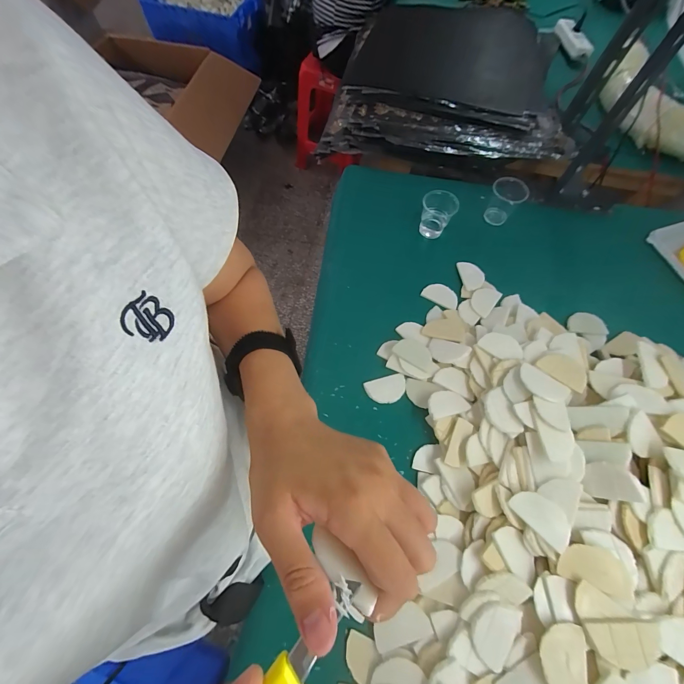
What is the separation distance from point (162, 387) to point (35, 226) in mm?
79

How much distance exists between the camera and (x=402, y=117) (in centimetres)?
74.6

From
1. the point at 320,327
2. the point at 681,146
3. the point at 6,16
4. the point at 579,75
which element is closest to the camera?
the point at 6,16

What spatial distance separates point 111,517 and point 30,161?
0.480 feet

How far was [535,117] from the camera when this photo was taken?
740 mm

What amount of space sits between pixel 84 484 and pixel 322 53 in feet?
5.539

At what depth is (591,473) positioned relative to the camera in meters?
0.411

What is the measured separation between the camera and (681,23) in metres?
0.454

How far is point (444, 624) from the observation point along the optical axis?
0.385 meters

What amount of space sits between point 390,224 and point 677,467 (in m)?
0.566

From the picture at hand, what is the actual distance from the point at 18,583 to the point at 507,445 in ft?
1.625

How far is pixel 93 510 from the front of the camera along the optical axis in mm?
143

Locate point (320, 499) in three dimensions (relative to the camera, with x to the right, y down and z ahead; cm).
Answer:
(-1.1, 7.8, 16.1)

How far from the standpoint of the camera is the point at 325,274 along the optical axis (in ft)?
2.026

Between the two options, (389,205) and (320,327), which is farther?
(389,205)

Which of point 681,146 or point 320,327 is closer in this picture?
point 320,327

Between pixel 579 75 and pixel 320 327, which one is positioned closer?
pixel 320 327

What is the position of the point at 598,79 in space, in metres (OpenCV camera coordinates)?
(0.525, -0.536, 0.662)

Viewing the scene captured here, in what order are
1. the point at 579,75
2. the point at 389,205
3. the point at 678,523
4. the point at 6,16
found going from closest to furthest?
the point at 6,16 → the point at 678,523 → the point at 389,205 → the point at 579,75

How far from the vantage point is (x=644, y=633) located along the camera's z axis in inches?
13.33

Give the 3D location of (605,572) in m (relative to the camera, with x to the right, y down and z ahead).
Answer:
(0.297, 0.260, 0.366)

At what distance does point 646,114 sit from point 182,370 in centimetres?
112.0

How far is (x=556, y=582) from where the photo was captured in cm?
37.4
